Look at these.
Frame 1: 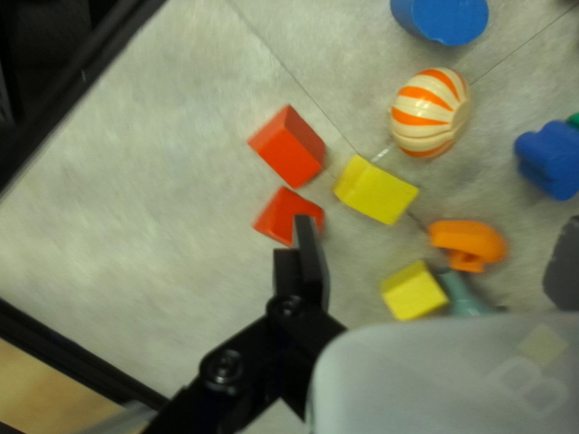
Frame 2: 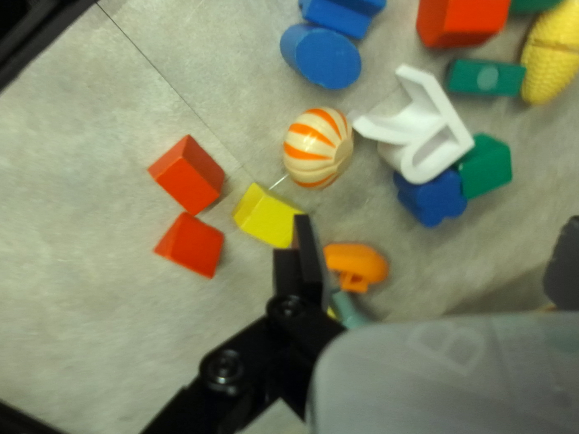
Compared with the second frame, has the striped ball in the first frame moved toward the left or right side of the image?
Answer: Right.
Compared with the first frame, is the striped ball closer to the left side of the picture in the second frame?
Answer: Yes.
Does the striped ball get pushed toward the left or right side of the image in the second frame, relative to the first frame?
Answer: Left.
